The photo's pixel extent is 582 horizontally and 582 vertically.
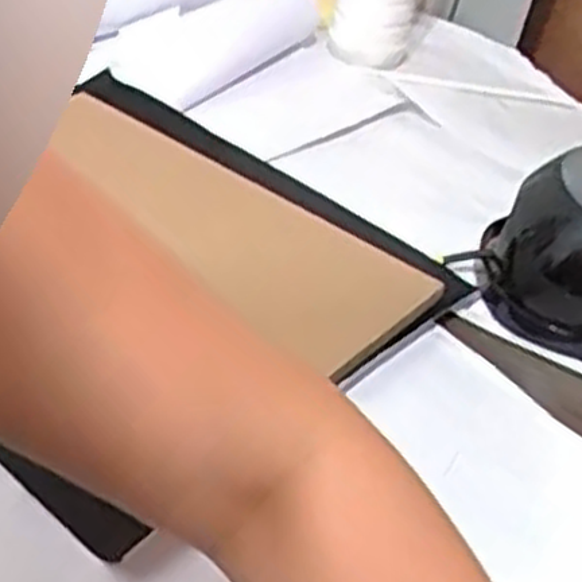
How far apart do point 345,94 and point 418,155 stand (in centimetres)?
16.5

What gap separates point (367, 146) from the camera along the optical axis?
0.895 meters

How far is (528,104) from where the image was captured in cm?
94.7

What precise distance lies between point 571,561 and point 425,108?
0.452 meters

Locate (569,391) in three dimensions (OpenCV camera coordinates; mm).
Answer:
(173, 62, 635)

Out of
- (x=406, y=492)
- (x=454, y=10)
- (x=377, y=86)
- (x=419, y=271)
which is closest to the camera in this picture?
(x=406, y=492)

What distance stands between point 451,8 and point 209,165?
53.6 cm

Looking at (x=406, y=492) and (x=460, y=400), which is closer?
(x=406, y=492)

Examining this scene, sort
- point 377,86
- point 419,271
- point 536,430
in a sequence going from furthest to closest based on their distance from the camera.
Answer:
point 377,86 → point 419,271 → point 536,430

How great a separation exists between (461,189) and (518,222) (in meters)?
0.117

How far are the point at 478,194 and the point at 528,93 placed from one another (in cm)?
19.5

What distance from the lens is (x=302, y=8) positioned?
3.420 ft

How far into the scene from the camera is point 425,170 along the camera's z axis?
2.845 feet

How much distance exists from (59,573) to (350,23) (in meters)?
0.672

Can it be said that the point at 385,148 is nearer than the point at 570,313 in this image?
No

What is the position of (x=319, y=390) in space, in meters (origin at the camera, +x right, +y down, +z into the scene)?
(0.010, 0.035, 0.357)

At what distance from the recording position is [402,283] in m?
0.695

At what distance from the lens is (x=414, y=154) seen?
0.881 meters

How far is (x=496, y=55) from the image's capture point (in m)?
1.021

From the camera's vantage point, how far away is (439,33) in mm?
1079

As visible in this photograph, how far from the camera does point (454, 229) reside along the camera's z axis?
32.55 inches

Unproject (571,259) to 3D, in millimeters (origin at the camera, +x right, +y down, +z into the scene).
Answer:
(191, -22, 691)

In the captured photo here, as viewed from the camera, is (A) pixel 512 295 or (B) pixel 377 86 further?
(B) pixel 377 86
